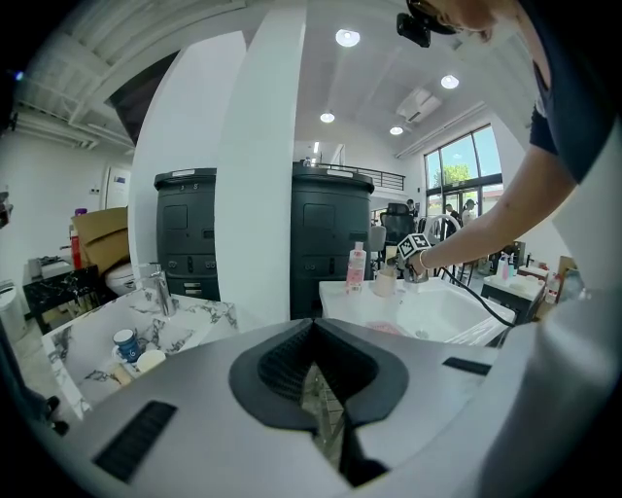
(1) please estimate depth for the surface at (x=409, y=192)
[inches]
Solution: 215.2 in
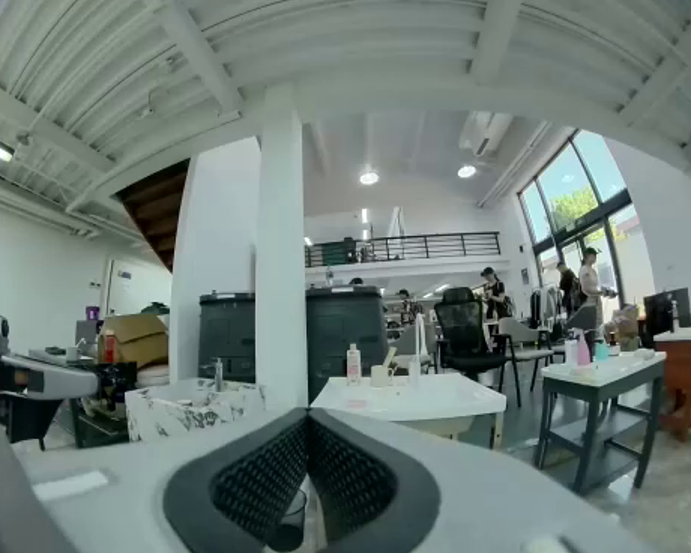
(2) please estimate depth for the surface at (x=202, y=108)
[inches]
Solution: 58.2 in
